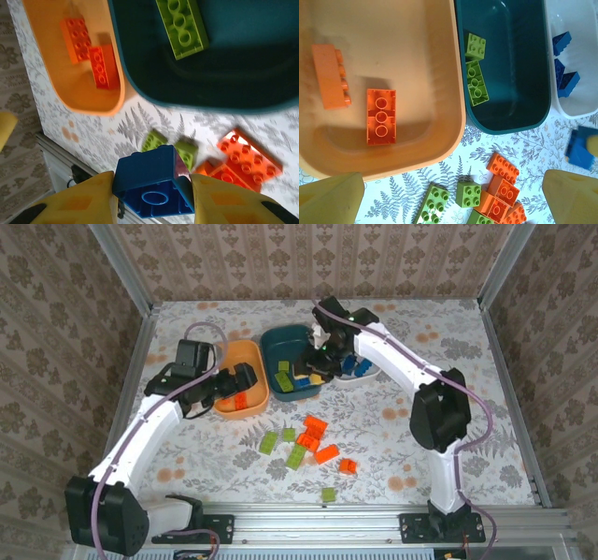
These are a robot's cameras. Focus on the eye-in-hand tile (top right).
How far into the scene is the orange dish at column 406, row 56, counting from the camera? about 244 millimetres
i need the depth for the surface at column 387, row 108 about 213 millimetres
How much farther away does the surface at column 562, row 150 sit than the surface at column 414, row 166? about 228 millimetres
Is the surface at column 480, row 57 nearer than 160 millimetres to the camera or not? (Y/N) N
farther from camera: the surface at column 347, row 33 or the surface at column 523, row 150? the surface at column 523, row 150
